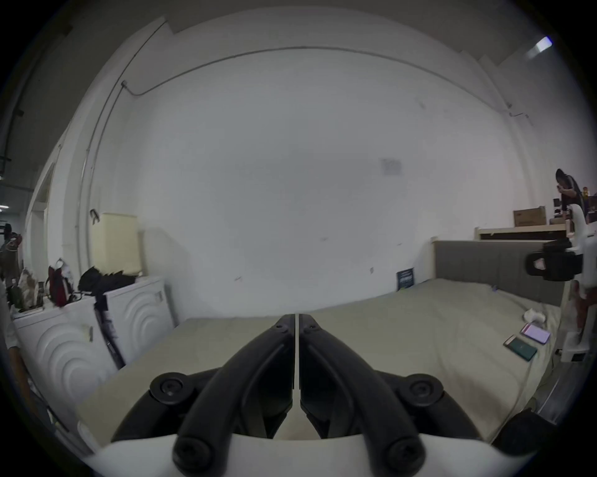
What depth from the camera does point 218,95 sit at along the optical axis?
1.237 metres

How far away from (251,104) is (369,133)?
1081 mm

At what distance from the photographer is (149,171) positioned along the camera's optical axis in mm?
1170

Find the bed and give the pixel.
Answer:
(387, 322)

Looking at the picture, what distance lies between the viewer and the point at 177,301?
45.42 inches

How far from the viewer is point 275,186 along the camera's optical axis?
48.87 inches

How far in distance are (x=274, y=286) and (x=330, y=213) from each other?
660 mm

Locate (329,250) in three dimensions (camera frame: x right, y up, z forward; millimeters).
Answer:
(218, -80, 1246)

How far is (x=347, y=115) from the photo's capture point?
50.59 inches

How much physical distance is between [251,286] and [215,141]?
1.202 m

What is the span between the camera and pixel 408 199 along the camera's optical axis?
1301 mm

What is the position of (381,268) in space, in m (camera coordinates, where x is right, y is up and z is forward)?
(0.640, -0.225, 1.267)

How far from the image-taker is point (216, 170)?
1216 millimetres

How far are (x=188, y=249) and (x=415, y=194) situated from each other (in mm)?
1929

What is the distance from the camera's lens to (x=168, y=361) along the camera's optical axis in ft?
1.779
